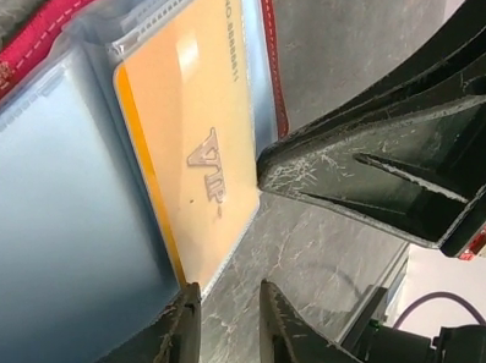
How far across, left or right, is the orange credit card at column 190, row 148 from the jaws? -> 0.9 cm to the left to line up with the orange credit card at column 190, row 148.
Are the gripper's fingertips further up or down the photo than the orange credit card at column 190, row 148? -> The gripper's fingertips are further down in the photo.
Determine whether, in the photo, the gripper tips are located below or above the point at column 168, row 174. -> In the photo, the gripper tips are below the point at column 168, row 174.
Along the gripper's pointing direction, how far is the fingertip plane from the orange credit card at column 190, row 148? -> Looks like 1.9 cm.
